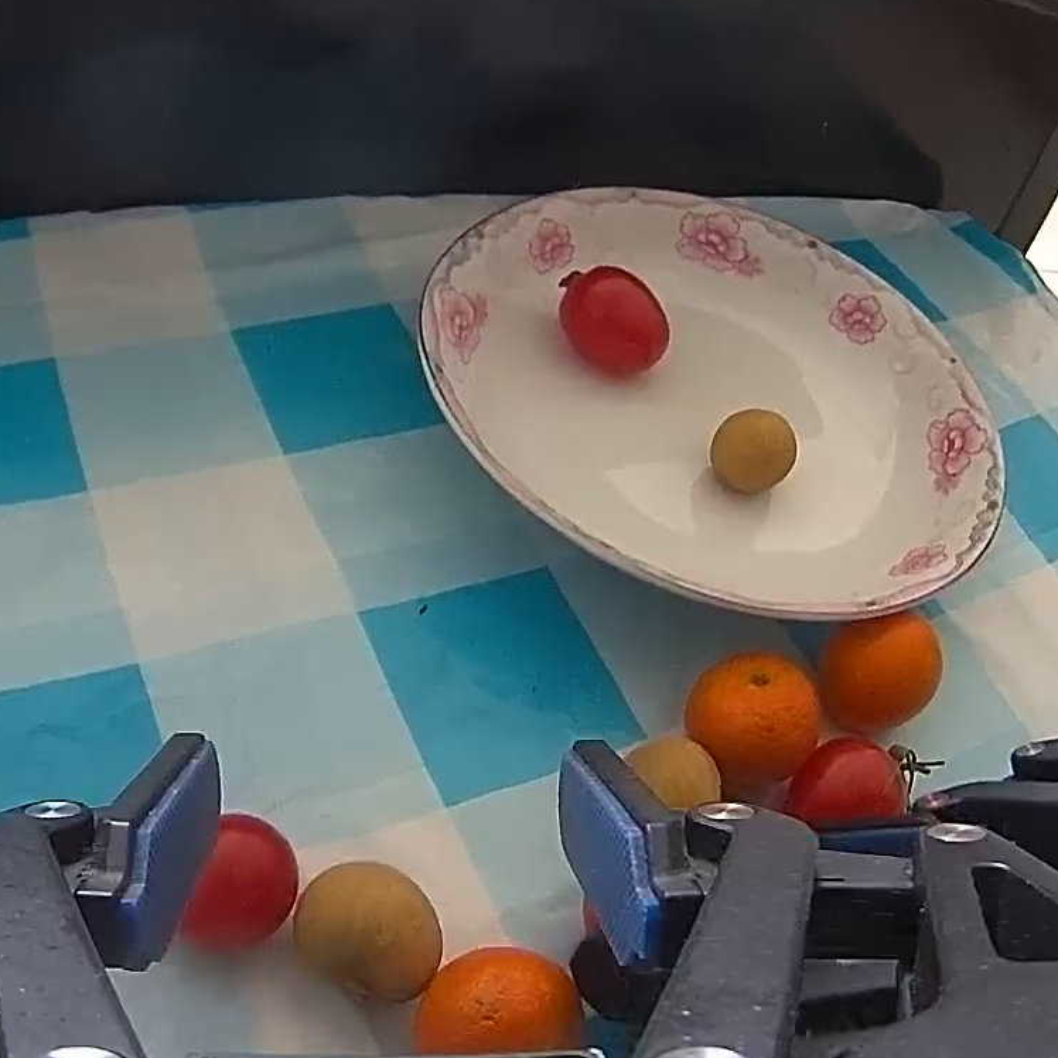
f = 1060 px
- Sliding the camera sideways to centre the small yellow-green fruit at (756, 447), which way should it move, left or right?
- Right
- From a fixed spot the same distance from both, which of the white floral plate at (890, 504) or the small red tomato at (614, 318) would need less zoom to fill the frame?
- The white floral plate
